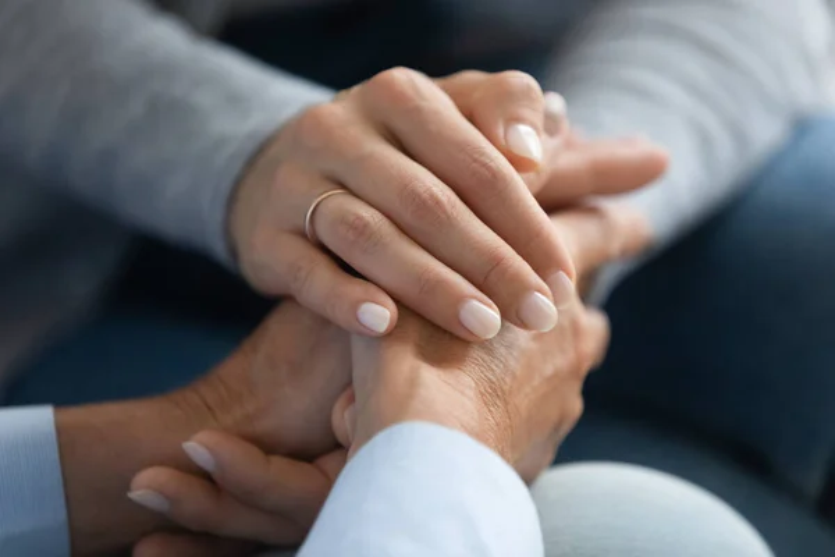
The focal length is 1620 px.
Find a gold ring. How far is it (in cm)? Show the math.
Location: (313, 209)
Opposite edges: (305, 234), (331, 190)
Size in the image = sqrt((331 - 305)^2 + (234 - 190)^2) = 51 px
True size ≈ 1.8 cm
Depth = focal length * true size / size in the image = 1620 * 1.8 / 51 = 57.2 cm
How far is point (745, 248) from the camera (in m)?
0.69
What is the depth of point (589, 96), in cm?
71.8
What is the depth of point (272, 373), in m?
0.59
